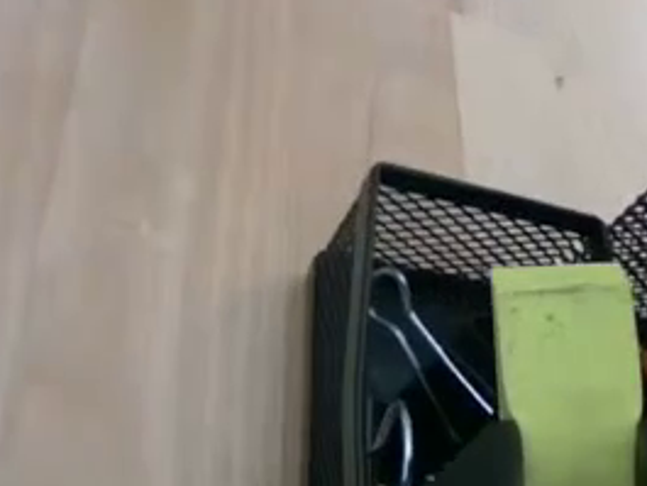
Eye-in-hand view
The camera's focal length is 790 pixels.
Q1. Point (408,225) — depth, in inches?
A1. 6.0 inches

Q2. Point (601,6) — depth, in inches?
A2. 9.3 inches

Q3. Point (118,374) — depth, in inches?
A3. 5.4 inches

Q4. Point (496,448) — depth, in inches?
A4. 3.6 inches

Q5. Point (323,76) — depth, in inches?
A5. 7.3 inches

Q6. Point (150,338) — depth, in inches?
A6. 5.6 inches

